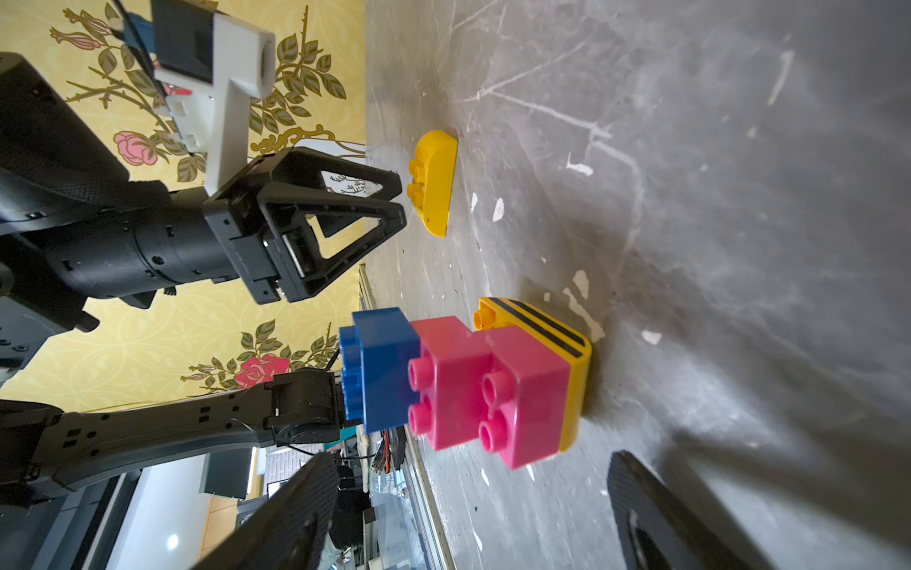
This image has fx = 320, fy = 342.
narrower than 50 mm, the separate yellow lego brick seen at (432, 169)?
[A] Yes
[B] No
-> A
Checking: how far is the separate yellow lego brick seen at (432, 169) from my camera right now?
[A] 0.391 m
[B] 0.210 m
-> B
